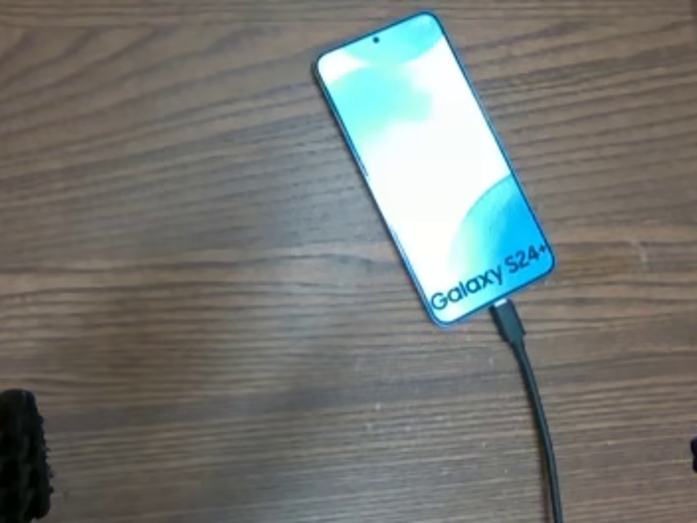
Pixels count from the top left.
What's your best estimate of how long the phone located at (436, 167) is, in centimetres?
15.7 centimetres
